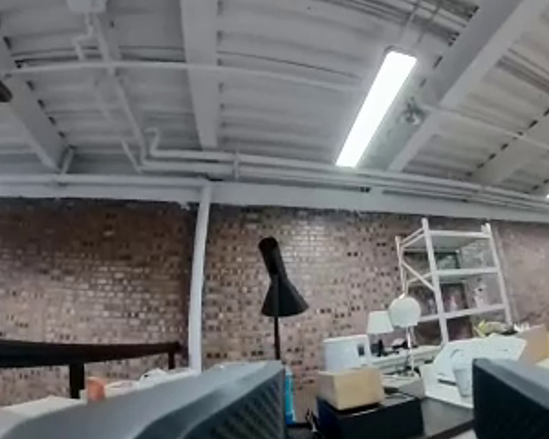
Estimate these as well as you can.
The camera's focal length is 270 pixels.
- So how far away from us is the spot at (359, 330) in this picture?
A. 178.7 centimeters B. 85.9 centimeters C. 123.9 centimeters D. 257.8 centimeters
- D
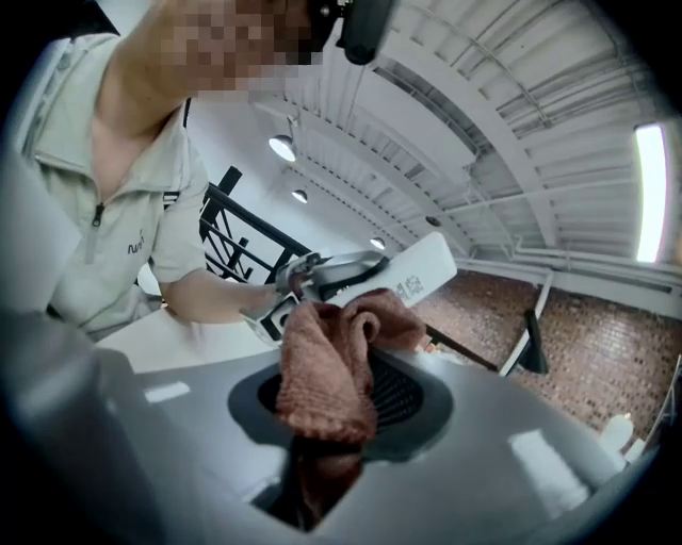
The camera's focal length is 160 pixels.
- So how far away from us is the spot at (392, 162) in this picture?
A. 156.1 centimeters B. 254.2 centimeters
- B
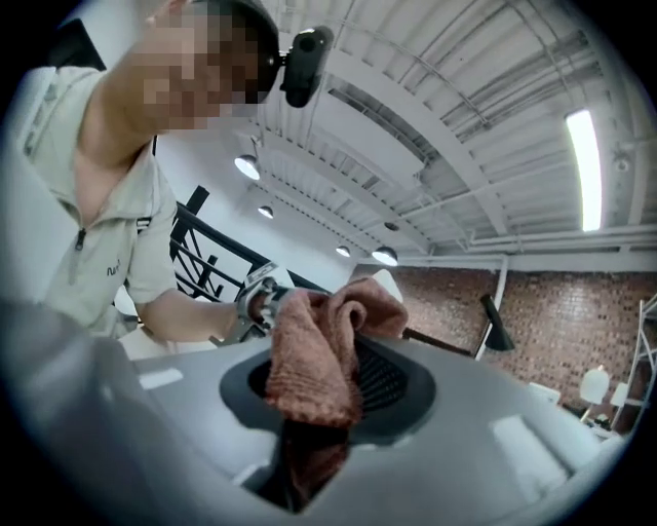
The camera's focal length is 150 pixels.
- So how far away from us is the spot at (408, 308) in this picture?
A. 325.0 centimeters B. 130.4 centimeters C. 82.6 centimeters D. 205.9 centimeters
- A
